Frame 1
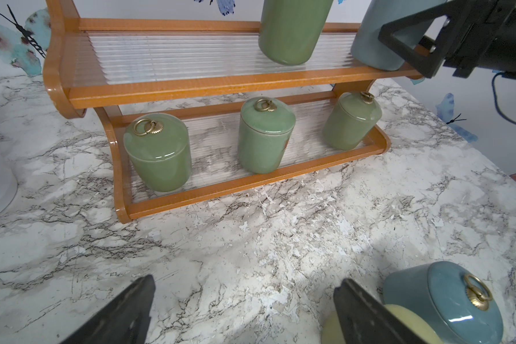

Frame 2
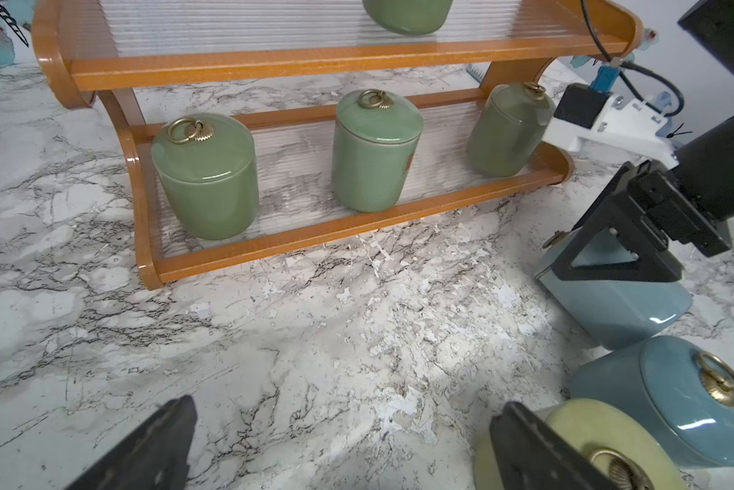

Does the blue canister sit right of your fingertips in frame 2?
Yes.

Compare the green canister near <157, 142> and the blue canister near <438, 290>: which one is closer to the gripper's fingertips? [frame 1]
The green canister.

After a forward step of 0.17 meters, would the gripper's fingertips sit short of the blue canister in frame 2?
No.

